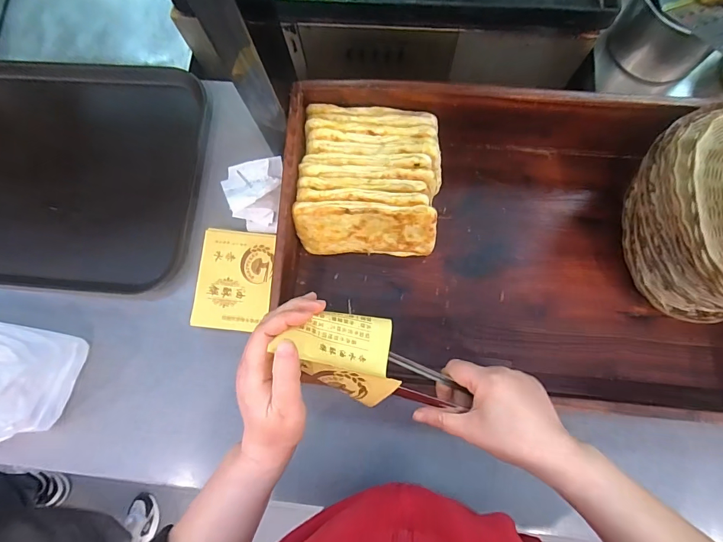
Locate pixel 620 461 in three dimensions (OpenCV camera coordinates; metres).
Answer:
(0.334, 0.246, 0.506)

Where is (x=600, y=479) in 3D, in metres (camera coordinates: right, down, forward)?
(0.180, 0.158, 0.297)

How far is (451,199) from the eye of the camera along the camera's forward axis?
56.2 centimetres

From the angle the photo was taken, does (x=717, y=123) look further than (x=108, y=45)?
No

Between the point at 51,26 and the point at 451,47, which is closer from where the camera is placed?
the point at 451,47

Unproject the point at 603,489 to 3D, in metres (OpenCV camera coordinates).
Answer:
(0.181, 0.164, 0.295)

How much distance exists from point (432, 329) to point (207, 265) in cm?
31.9

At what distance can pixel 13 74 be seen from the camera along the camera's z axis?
0.622 metres

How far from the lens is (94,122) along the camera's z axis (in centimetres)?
59.2

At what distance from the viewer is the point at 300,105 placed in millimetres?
497

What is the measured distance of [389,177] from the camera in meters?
0.491

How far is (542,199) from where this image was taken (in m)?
0.557

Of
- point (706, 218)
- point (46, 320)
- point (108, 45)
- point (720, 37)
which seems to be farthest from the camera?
point (108, 45)

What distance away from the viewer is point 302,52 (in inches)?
22.08

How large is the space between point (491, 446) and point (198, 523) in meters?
0.239

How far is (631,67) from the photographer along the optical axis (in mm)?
583

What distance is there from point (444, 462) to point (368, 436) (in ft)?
0.343

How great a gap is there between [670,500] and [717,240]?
1.104ft

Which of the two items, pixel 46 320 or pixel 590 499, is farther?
pixel 46 320

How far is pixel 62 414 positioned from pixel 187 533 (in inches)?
14.09

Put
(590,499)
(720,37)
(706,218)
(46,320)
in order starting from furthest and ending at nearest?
(46,320) > (720,37) > (706,218) > (590,499)

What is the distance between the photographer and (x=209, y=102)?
1.985 feet

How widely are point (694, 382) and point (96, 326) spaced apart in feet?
2.621
